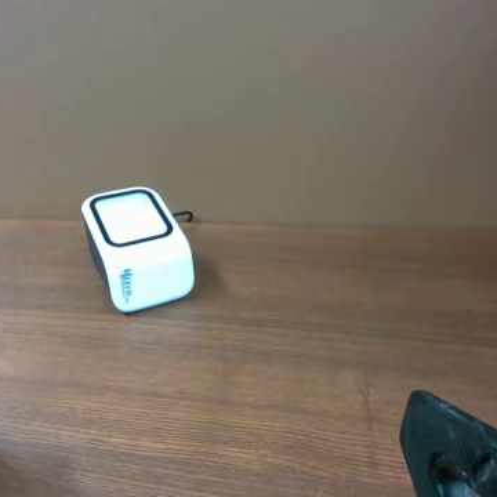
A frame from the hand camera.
Prompt: What's the approach distance from the fingertips to the boxy white scanner in cm? Digits only.
Response: 32.8

Prompt: Estimate the left/right move needed to align the gripper with the boxy white scanner. Report lengths in cm. Digits only. Positive means right.
Response: -4.7

